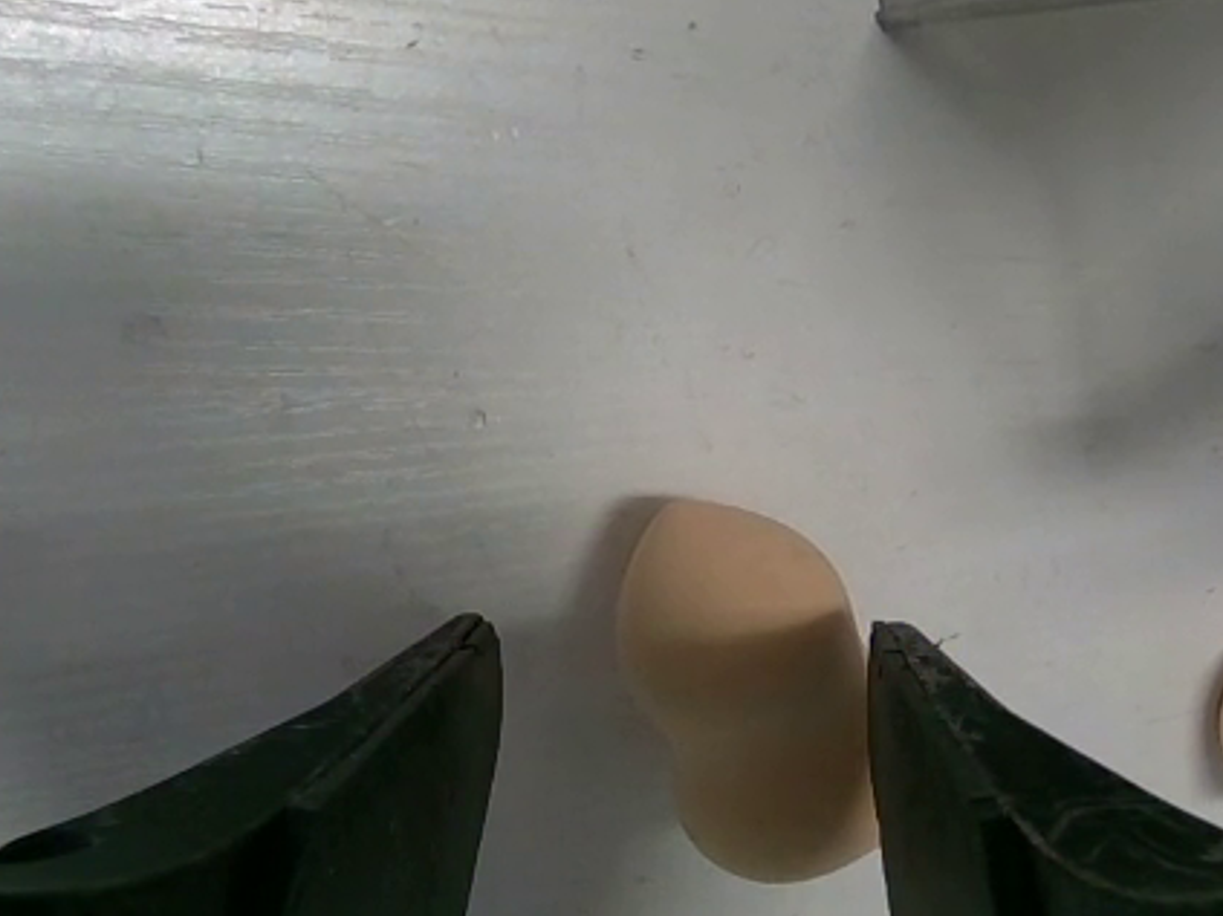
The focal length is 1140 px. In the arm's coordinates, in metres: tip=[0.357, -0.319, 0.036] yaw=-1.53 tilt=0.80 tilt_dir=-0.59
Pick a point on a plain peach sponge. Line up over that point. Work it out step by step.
Plain peach sponge: pixel (747, 732)
Going straight down, the gripper lands at: (674, 640)
Error right in the picture: about 0.008 m
Error up in the picture: about -0.012 m
Picture right, in the arm's axes = (cos(yaw), sin(yaw)) = (cos(-1.53), sin(-1.53)) = (0.041, -0.999)
Picture up, in the arm's axes = (-sin(yaw), cos(yaw)) = (0.999, 0.041)
Move = error right * picture right + error up * picture up = 0.008 * (0.041, -0.999) + (-0.012) * (0.999, 0.041) = (-0.012, -0.008) m
Target = tip + move = (0.357, -0.319) + (-0.012, -0.008) = (0.345, -0.327) m
Distance to move = sqrt((-0.012)^2 + (-0.008)^2) = 0.014 m
Already lined up (within 0.02 m)? 0.014 < 0.02, so yes
